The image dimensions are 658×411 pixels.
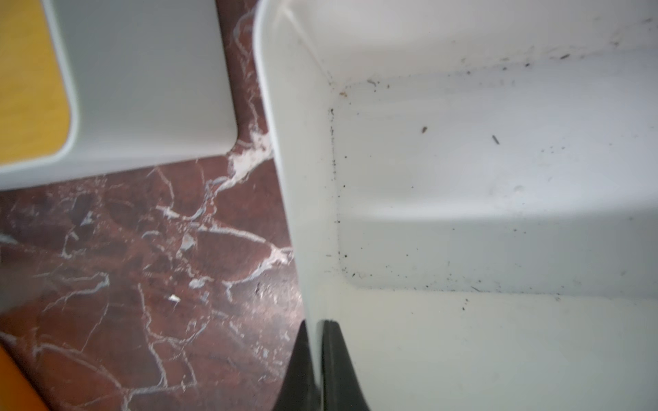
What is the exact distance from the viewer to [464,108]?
128 millimetres

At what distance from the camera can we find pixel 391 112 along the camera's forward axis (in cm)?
13.5

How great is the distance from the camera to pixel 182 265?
183mm

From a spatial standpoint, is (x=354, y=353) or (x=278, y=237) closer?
(x=354, y=353)

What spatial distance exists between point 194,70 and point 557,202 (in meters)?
0.207

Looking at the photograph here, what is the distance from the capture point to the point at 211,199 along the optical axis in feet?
0.553

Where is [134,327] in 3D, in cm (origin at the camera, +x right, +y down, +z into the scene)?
(-16.6, 10.3, 20.3)

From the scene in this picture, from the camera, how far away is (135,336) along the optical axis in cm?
20.4

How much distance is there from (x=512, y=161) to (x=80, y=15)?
0.189m

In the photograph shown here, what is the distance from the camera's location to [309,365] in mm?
66

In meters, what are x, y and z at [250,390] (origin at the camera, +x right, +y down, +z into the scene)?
(-0.061, 0.146, 0.192)

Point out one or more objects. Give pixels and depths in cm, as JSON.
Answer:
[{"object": "open tissue box", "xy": [463, 170], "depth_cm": 13.4}]

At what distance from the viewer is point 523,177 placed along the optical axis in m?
0.130

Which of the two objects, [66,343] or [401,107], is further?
[66,343]

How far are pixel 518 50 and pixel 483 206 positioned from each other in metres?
0.076

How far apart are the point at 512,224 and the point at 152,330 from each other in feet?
0.923

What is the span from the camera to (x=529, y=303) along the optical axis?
0.137 metres

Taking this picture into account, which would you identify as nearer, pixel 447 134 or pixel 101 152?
pixel 101 152
